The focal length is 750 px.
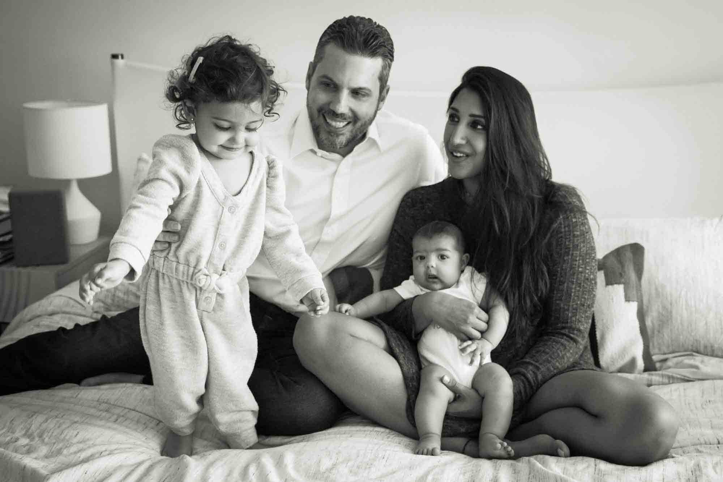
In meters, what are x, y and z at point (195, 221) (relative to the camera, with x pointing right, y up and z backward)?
(-0.34, 0.04, -1.52)

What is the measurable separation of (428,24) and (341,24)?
102 cm

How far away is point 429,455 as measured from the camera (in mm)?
1488

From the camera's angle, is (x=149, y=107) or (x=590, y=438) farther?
(x=149, y=107)

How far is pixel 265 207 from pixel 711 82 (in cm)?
188

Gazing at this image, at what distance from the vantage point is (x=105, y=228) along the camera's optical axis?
3191 mm

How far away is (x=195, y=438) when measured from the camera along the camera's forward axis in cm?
169

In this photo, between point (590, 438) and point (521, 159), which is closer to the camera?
point (590, 438)

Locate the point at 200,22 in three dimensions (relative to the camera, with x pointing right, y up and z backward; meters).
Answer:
(-0.64, 0.86, -2.95)

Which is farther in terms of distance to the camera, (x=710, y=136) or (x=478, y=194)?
(x=710, y=136)

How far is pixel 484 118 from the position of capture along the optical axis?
179cm

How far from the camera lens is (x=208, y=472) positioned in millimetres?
1382

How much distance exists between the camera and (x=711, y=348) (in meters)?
2.05

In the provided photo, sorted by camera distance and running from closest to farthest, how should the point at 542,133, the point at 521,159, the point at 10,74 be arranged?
the point at 521,159 → the point at 542,133 → the point at 10,74

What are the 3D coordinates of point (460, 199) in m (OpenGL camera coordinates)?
(0.25, 0.11, -1.90)

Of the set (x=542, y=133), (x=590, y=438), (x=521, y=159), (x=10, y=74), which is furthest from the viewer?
(x=10, y=74)

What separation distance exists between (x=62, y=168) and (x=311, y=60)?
1.01 metres

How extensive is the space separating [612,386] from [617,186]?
1.24 meters

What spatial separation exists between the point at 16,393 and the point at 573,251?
1.39 m

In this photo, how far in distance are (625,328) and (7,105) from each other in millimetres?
2604

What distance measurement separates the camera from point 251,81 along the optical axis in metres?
1.46

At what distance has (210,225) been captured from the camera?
1.54 m

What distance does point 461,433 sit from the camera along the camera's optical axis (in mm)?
1613
